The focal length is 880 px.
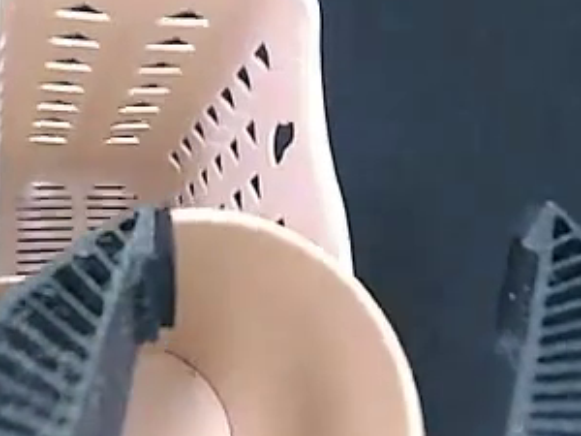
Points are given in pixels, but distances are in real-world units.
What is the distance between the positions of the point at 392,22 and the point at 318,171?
0.228m

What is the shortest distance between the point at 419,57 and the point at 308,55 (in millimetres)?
216

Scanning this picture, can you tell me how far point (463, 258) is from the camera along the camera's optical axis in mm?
392

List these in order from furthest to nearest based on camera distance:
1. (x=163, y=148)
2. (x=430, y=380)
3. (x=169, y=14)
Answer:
(x=430, y=380)
(x=163, y=148)
(x=169, y=14)

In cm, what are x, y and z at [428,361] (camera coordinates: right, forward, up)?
(5.7, 37.5, -5.8)

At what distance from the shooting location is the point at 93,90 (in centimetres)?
26.4

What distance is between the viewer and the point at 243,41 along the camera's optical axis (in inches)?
9.31

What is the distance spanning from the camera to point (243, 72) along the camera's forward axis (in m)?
0.243

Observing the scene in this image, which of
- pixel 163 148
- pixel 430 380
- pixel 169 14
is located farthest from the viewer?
pixel 430 380

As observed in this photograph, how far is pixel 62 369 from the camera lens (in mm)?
99

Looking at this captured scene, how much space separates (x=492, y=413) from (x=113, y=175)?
185 mm

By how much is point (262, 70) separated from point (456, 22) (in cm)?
21.9

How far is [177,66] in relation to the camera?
0.254m

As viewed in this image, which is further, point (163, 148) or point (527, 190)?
point (527, 190)

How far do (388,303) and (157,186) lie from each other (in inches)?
4.41

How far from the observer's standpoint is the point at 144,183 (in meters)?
0.326

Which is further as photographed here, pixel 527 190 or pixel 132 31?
pixel 527 190

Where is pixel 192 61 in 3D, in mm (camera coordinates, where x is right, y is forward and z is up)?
(-28, 250, 45)

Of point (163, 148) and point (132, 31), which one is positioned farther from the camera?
point (163, 148)

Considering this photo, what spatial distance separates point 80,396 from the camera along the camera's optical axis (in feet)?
0.319

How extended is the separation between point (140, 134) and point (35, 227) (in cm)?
5.6

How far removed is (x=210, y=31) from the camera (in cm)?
23.6

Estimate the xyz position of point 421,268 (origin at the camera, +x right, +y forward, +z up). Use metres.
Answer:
(0.056, 0.384, -0.021)
